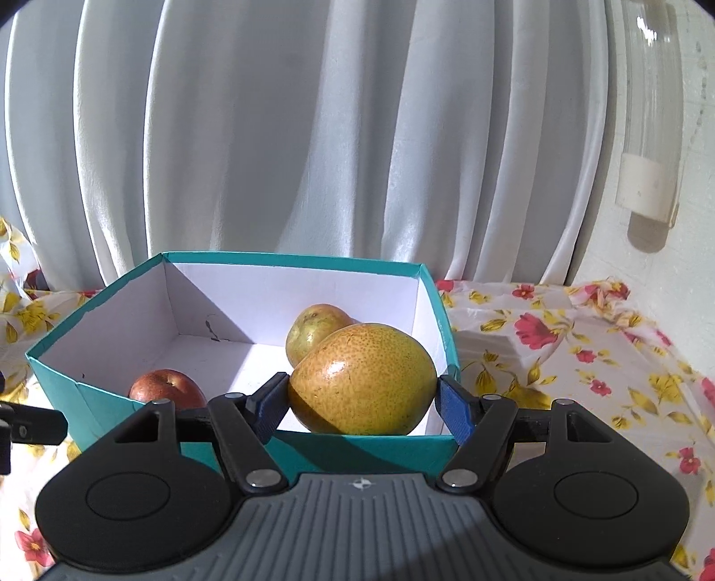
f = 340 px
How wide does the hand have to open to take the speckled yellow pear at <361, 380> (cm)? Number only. 5.7
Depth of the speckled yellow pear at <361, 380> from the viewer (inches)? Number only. 4.6
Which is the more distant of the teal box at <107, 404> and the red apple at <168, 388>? red apple
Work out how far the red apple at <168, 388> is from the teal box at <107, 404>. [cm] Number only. 8.3
